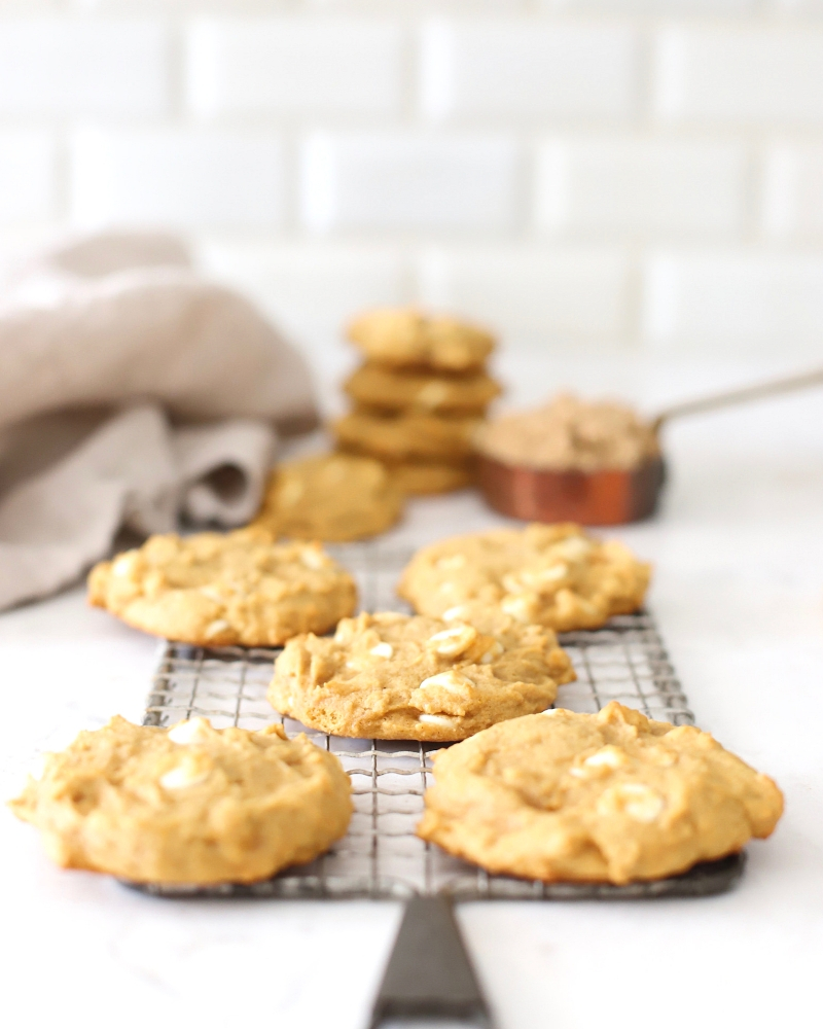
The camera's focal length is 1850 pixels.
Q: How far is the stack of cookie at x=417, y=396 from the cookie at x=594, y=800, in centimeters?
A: 28.1 centimetres.
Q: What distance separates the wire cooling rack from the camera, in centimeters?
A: 44.6 centimetres.
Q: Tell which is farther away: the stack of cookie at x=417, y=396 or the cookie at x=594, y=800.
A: The stack of cookie.
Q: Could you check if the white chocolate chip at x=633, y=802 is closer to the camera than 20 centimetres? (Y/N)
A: N.
